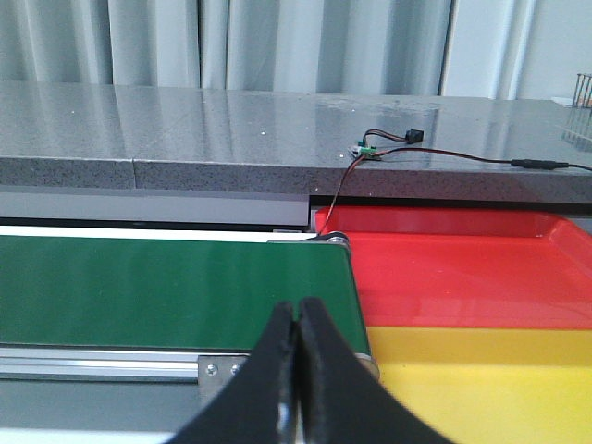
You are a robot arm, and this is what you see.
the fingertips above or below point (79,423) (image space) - Above.
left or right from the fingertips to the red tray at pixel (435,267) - Right.
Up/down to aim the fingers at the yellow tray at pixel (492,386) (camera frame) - Down.
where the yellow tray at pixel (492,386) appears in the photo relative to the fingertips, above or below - Below.
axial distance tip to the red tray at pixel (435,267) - 37.0 centimetres.
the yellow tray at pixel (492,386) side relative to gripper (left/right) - Right.
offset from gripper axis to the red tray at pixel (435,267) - 15.7 centimetres to the right / 17.3 centimetres down.
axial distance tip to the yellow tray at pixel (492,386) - 19.0 centimetres.
